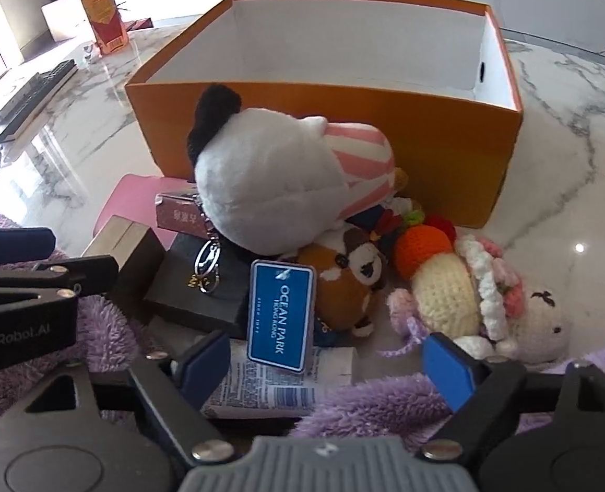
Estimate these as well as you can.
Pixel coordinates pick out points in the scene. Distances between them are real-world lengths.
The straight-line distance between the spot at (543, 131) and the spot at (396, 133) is 9.6 inches.
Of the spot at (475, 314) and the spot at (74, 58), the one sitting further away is the spot at (74, 58).
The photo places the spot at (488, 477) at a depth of 1.9 inches.
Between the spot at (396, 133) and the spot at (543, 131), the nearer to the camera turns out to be the spot at (396, 133).
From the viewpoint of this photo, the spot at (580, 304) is 9.8 inches away.
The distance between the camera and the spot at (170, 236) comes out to 11.9 inches.
